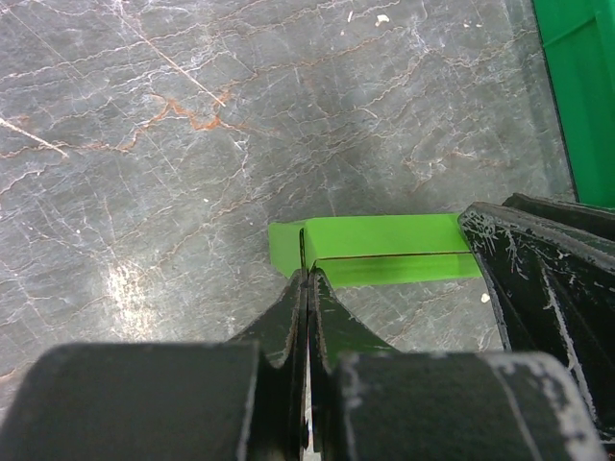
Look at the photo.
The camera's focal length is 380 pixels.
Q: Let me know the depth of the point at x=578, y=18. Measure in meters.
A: 0.244 meters
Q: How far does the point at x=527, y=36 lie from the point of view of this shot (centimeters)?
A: 27.8 centimeters
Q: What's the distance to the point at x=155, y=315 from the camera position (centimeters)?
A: 20.9 centimeters
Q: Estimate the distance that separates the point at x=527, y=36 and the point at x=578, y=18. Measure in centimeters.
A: 3.7 centimeters
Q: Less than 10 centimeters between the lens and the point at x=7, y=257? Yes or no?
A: No
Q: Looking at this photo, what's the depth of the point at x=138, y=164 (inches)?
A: 8.2 inches
